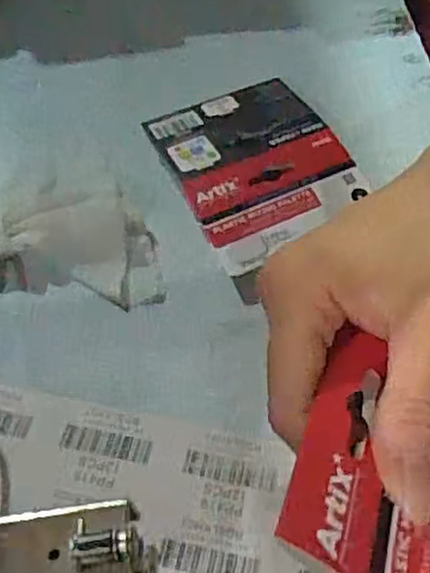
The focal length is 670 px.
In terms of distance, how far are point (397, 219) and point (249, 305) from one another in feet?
0.52

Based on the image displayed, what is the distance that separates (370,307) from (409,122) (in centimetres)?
30.3

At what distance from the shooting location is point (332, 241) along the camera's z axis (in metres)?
0.20

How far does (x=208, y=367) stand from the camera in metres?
0.34

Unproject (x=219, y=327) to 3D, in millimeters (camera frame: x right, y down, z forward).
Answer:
(3, 21, 355)

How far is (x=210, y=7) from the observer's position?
520mm

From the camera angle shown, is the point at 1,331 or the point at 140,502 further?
the point at 1,331

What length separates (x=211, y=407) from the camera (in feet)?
1.10

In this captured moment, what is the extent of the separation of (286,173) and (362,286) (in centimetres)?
20.4

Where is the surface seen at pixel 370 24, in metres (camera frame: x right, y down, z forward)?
(0.121, -0.204, 0.505)

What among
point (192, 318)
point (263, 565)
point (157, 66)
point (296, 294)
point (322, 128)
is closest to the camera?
point (296, 294)

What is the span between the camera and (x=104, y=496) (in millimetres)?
316

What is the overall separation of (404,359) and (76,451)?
187 millimetres

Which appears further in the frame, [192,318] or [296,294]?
[192,318]

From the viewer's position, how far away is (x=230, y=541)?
11.86 inches

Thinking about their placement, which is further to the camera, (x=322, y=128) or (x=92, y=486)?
(x=322, y=128)

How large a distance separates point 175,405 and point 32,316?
0.310ft

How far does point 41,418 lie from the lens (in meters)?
0.34

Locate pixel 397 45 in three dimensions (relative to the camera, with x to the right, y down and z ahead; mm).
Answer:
(137, -181, 486)

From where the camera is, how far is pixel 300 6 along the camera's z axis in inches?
19.96

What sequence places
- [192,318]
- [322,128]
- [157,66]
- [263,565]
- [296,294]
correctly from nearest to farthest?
[296,294]
[263,565]
[192,318]
[322,128]
[157,66]

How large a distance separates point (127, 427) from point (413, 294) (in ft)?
0.59

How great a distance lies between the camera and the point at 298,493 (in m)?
0.17
